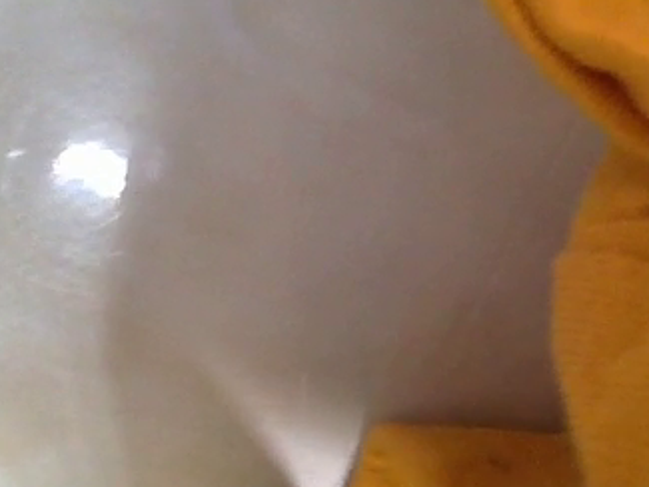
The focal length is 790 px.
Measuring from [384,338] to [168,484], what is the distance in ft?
0.10

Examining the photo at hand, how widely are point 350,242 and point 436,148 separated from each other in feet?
0.04

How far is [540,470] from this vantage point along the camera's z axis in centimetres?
7.9

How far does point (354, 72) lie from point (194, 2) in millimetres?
14

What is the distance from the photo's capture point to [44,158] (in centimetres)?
7.3

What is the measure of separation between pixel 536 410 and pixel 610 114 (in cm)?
3.6

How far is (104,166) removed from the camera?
0.239 ft

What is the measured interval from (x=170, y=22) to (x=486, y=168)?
3.0 centimetres

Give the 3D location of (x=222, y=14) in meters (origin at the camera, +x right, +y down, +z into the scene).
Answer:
(-0.008, -0.019, 0.066)

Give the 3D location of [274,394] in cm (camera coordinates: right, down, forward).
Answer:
(-0.5, 1.6, 8.4)

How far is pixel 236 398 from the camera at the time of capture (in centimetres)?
8.4

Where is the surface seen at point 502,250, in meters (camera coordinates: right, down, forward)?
(0.017, 0.001, 0.074)

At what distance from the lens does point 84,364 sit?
0.272 ft

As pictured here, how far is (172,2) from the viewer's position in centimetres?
6.6

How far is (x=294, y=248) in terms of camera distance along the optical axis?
0.07 m

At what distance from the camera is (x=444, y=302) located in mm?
77

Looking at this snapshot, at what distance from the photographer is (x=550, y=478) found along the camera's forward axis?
77 millimetres

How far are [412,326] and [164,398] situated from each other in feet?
0.09
